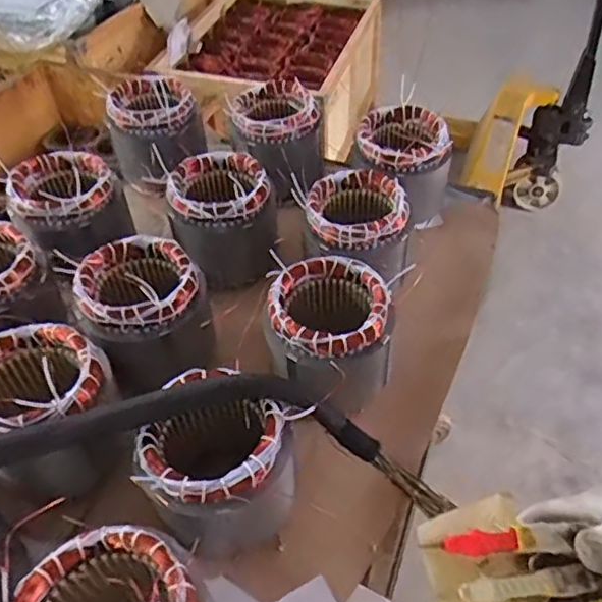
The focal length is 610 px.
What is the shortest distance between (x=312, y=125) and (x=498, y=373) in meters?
1.224

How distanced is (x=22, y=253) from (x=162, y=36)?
6.717 feet

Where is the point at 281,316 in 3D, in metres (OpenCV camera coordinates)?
(-0.022, 0.018, 0.700)

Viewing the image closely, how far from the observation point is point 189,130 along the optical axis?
108.3 cm

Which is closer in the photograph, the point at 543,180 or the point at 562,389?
the point at 562,389

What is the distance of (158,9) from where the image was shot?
262.6cm

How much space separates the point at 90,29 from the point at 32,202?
5.667 feet

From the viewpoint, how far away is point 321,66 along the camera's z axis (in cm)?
258.6

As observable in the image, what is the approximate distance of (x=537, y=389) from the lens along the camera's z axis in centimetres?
193.5

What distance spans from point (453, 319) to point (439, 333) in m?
0.033

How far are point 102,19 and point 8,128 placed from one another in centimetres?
64.2

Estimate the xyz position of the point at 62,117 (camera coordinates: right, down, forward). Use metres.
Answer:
(-0.851, -0.657, 2.251)

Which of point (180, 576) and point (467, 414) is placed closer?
point (180, 576)

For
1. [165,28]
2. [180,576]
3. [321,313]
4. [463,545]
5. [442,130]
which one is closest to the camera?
[463,545]

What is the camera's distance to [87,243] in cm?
90.7

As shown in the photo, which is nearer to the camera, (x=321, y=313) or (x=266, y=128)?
(x=321, y=313)

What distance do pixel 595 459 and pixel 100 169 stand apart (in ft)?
5.125

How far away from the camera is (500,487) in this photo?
5.667ft

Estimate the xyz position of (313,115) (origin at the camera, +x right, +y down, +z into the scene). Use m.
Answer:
(0.021, -0.311, 1.029)

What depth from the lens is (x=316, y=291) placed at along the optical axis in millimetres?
788

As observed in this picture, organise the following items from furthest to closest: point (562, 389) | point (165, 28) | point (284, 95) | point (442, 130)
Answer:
point (165, 28)
point (562, 389)
point (284, 95)
point (442, 130)

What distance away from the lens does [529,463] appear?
5.764 feet

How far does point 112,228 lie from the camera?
93.1 cm
